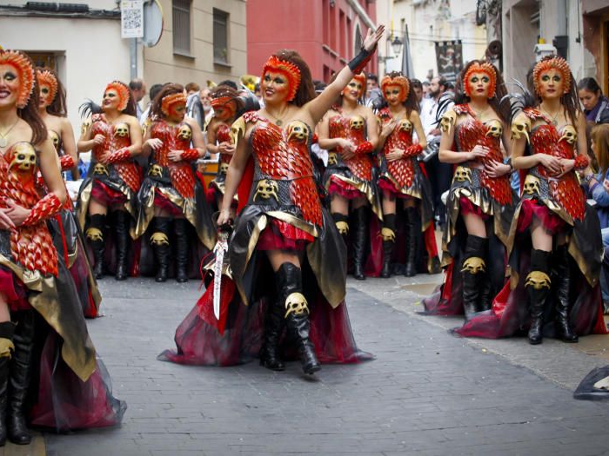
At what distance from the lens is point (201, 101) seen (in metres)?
17.6

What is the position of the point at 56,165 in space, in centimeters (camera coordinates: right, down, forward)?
(-140, -35, 645)

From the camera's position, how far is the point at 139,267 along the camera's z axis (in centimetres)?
1398

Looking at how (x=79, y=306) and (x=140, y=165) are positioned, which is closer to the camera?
(x=79, y=306)

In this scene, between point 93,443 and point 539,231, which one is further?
point 539,231

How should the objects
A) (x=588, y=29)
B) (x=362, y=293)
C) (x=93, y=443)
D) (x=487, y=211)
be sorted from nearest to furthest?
(x=93, y=443) → (x=487, y=211) → (x=362, y=293) → (x=588, y=29)

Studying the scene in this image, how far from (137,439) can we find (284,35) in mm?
31450

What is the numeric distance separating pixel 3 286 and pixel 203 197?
25.8 feet

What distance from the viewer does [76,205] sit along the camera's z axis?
1342 centimetres

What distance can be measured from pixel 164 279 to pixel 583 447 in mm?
8137

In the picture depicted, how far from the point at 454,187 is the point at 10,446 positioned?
5.54 m

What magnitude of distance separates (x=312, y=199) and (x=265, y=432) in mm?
2150

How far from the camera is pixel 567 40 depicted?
1508 centimetres

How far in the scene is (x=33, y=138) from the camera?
6.25 meters

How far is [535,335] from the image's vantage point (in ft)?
29.8

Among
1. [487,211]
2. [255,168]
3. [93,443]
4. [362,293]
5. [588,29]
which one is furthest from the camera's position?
[588,29]

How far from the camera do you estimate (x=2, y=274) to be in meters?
5.90

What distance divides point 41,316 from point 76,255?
382 cm

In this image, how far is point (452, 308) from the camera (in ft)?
35.2

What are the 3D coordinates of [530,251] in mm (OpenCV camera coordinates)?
(1855, 193, 9468)

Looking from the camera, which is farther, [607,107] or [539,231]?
[607,107]

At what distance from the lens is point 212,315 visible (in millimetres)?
8196

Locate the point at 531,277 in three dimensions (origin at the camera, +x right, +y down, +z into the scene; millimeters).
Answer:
(1781, 390, 9053)
